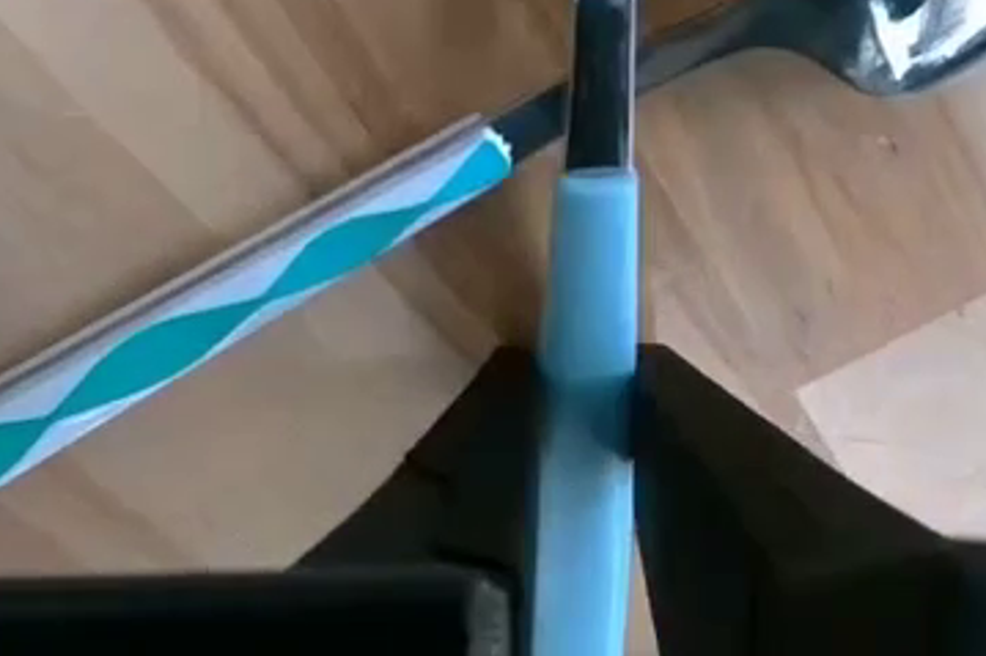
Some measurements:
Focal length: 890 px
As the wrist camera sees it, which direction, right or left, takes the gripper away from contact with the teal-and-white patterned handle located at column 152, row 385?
right
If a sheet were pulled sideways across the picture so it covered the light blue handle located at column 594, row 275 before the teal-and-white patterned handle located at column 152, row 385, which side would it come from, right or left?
right
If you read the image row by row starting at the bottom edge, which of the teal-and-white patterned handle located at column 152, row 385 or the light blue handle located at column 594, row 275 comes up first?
the teal-and-white patterned handle
